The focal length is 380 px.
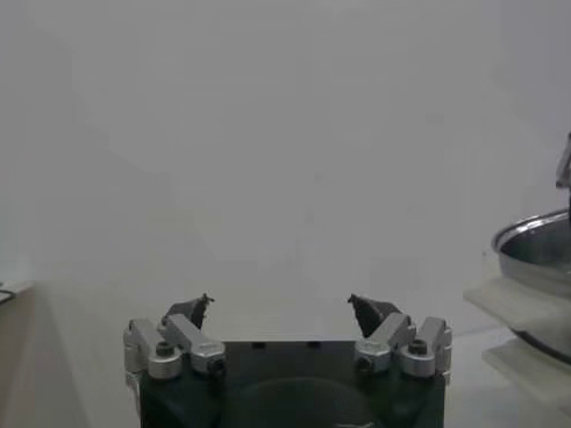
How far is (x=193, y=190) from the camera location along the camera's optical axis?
63.1cm

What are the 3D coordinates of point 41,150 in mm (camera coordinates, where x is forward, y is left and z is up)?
(615, 412, 107)

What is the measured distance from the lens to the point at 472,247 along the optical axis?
0.655 meters

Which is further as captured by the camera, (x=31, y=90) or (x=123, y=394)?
(x=123, y=394)

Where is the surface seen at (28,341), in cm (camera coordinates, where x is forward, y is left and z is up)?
(67.4, 47.8, -23.7)

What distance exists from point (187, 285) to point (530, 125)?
61.7 centimetres

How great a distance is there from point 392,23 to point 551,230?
371mm

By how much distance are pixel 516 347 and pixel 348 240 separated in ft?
1.041

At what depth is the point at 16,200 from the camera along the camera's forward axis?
0.628 metres

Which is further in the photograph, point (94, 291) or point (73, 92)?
point (94, 291)

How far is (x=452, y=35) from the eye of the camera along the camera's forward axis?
60.0cm

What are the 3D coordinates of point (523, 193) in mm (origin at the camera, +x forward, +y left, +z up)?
(642, -385, 33)

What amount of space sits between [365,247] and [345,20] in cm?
36.0

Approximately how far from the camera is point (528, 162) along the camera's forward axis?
634mm

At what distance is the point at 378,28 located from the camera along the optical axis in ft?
1.956

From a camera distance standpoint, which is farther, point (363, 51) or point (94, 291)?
point (94, 291)

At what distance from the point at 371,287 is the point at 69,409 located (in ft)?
2.020

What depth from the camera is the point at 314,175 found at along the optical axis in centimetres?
63.1

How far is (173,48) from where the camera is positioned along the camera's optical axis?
595mm

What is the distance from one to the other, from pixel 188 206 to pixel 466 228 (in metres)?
0.463

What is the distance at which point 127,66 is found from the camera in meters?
0.598
